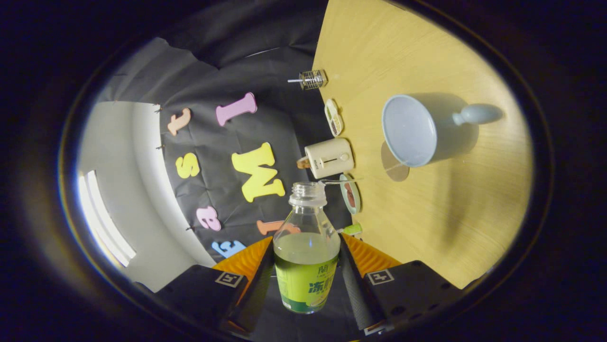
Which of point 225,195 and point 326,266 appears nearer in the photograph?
point 326,266

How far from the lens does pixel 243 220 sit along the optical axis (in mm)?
939

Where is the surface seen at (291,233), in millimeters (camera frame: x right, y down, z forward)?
(-13, 55, 115)

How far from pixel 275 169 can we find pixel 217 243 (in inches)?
36.25

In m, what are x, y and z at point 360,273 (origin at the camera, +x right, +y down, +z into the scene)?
(0.033, 0.072, 0.072)

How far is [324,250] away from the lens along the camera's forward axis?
0.11 meters

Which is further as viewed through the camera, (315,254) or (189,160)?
(189,160)

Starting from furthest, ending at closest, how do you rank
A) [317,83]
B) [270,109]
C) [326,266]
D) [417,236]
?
1. [270,109]
2. [317,83]
3. [417,236]
4. [326,266]

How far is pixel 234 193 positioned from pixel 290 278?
0.92 meters

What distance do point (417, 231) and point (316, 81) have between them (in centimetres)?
66.9

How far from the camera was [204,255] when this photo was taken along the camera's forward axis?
1.04 m

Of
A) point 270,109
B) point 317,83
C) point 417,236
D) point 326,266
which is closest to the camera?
point 326,266

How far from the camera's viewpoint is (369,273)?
0.07 meters

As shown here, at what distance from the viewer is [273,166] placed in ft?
2.79

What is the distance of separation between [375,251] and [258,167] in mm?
839

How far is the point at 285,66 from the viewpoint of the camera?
2.321 feet

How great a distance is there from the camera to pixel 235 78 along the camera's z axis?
2.389 feet

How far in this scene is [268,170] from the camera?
0.86 m

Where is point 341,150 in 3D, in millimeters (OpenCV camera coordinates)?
(115, -92, 513)

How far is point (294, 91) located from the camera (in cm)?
74.9

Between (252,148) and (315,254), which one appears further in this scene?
(252,148)

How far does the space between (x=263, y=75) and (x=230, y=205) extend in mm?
1001

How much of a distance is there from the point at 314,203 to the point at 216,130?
0.97 meters
